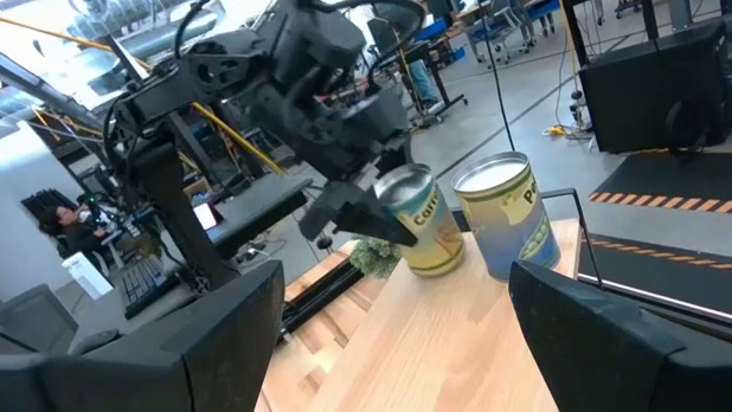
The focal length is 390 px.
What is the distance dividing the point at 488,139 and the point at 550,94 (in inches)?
34.96

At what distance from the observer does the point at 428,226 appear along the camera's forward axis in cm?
37.8

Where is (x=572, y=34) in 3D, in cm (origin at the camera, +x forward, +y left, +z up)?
(268.2, -145.6, 120.6)

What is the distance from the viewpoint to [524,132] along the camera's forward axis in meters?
3.263

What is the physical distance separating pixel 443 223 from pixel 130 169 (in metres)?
0.405

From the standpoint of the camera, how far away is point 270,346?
0.094 meters

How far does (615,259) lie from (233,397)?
6.163 feet

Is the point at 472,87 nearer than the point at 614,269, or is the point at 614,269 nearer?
the point at 614,269

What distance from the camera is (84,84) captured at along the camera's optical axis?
421.7 cm

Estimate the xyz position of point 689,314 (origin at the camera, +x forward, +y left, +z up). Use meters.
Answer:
(0.384, -0.330, -0.110)

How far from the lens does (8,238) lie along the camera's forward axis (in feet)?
12.206

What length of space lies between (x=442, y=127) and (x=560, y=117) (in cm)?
142.8

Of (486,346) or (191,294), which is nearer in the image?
(486,346)

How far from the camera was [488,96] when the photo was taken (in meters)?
4.565

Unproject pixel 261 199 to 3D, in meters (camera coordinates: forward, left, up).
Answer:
(1.135, 0.311, 0.019)

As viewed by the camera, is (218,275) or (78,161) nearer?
(218,275)

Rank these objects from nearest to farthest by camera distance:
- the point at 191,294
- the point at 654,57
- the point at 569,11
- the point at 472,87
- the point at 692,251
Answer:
the point at 191,294, the point at 692,251, the point at 654,57, the point at 569,11, the point at 472,87

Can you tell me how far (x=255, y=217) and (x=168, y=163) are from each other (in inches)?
19.12

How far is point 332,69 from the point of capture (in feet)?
1.078

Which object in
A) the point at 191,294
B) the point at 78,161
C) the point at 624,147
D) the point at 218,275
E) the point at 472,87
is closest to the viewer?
the point at 218,275

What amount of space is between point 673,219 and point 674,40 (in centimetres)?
92.2

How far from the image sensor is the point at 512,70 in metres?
5.082

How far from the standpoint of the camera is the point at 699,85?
182.5 cm
